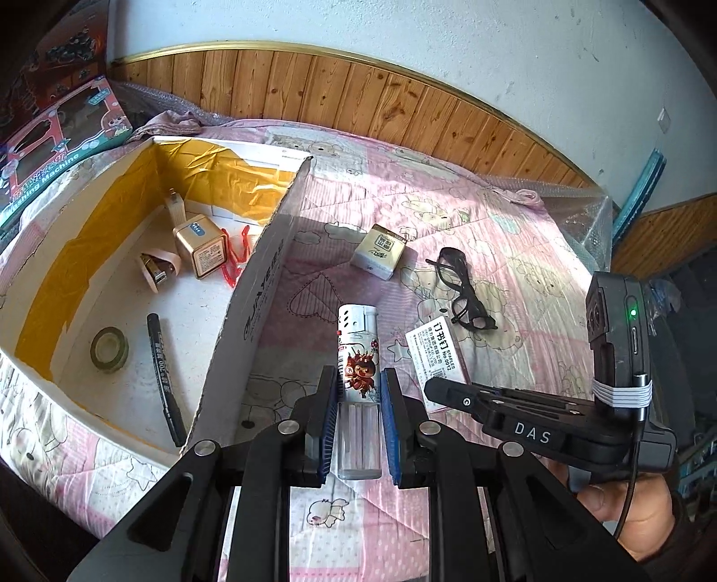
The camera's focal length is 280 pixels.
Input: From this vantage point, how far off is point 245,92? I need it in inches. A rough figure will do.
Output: The depth is 19 inches.
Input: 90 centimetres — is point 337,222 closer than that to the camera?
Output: Yes.
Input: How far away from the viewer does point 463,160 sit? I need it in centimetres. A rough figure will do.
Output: Estimated at 67 centimetres.
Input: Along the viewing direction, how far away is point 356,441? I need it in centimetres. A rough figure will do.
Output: It's about 11 centimetres away.
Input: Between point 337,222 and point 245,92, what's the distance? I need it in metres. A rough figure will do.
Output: ~0.48 metres
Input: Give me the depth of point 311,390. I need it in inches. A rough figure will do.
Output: I'd estimate 10 inches.
